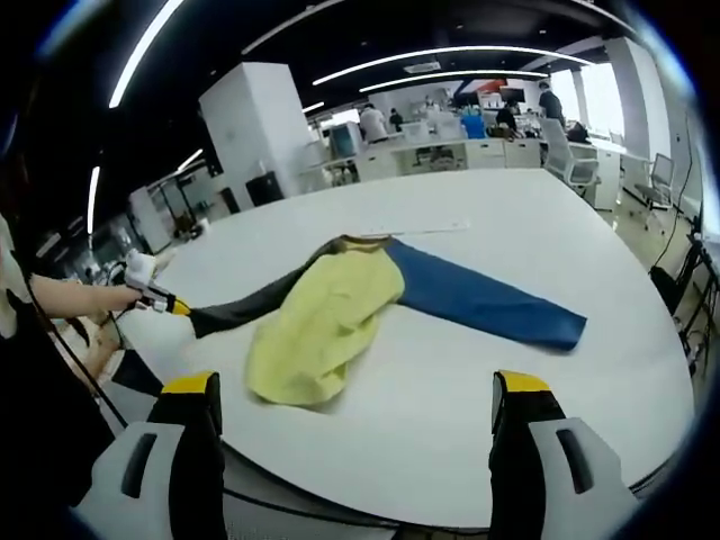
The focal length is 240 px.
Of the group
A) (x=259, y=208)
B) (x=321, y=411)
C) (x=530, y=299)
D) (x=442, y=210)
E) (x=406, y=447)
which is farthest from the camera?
(x=259, y=208)

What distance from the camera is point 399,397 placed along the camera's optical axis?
0.255 m

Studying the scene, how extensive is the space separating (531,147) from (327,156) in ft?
7.432

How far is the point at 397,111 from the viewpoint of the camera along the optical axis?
5185mm

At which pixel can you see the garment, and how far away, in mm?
(336, 309), 410 mm

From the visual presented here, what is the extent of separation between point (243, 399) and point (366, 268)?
34.6cm

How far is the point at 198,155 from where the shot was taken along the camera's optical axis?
427.6 centimetres

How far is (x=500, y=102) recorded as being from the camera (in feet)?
11.606

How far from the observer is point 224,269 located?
753 millimetres

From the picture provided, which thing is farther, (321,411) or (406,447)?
(321,411)

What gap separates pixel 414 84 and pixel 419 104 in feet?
1.843

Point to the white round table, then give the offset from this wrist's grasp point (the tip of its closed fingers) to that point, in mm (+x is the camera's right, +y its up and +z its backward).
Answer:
(449, 371), offset (106, -70, -134)

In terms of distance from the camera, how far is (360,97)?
5103 mm

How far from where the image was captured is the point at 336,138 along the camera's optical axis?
2321mm

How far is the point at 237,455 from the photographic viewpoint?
0.723ft

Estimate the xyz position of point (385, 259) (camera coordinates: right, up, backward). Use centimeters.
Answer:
(6.5, 2.6, -50.8)

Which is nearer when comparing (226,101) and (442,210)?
(442,210)

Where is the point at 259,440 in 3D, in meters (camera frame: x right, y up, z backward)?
(-0.127, -0.225, -0.239)

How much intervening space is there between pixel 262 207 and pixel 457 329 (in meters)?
1.416
